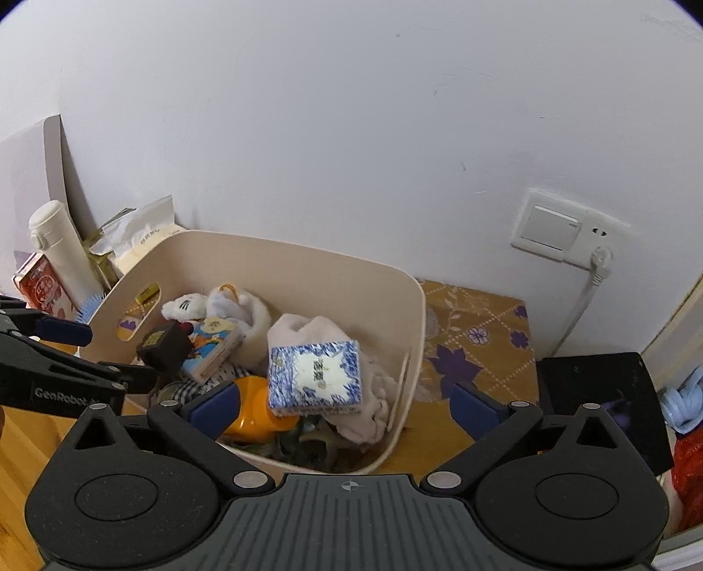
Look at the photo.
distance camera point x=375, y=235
467 mm
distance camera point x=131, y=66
316 mm
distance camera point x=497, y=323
443 mm
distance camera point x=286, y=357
234 mm
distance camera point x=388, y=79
312 mm
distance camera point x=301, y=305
382 mm
